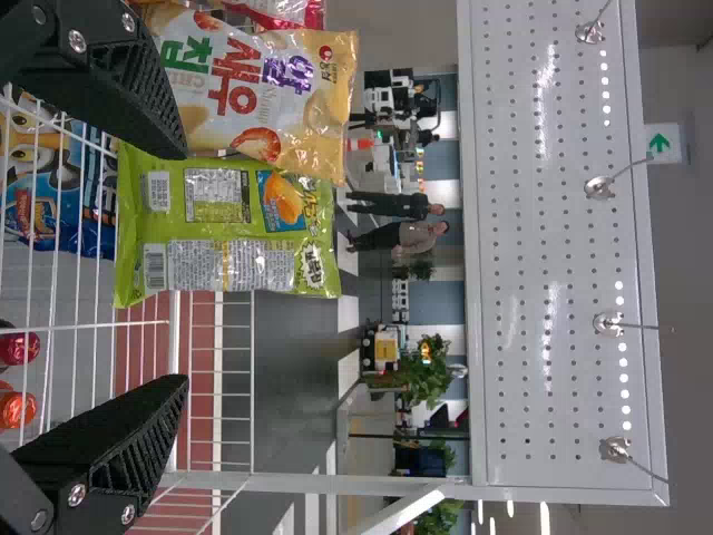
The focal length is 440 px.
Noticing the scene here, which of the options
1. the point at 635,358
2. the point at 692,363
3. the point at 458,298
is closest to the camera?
the point at 635,358

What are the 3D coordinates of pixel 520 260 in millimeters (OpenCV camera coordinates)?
(162, -5, 445)

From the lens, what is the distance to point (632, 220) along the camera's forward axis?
1.423 feet

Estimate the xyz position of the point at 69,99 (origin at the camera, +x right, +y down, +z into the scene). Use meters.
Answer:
(-0.073, -0.042, 0.109)

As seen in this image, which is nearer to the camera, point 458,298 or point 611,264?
point 611,264

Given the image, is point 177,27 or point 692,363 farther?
point 692,363

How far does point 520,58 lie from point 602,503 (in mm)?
460

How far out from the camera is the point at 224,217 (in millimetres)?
467

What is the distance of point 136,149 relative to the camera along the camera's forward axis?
43.8 cm

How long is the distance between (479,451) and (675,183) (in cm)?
254.4

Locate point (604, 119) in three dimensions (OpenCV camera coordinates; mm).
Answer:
(250, -150, 449)

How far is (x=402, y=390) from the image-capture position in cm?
672.7

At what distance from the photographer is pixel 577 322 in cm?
43.3

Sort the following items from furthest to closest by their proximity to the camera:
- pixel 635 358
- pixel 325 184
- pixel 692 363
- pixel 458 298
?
pixel 458 298 → pixel 692 363 → pixel 325 184 → pixel 635 358

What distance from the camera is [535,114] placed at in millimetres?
458

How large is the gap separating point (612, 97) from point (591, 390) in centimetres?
30.0

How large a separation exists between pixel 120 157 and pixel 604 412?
540 mm

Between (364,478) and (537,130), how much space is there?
41.1 cm

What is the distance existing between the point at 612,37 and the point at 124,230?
1.779 ft

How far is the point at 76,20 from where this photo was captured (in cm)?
9.0

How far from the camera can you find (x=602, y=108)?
450 millimetres

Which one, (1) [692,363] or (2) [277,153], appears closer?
(2) [277,153]

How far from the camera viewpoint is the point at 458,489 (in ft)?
1.437
